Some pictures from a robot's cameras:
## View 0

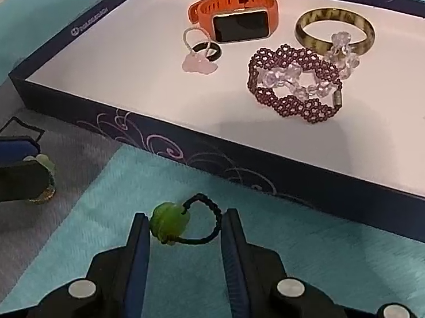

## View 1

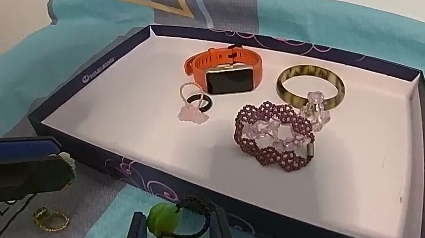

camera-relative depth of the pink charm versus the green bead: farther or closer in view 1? farther
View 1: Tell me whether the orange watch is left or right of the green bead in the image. right
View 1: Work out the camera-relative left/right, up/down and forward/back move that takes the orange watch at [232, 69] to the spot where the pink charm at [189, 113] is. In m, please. 0.035 to the left, 0.037 down, 0.003 forward
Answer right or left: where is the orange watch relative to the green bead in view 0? right
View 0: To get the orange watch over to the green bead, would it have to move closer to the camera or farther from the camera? closer
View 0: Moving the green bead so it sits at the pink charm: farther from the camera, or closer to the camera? farther
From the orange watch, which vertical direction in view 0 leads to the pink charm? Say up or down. down
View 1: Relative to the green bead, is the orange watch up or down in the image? up
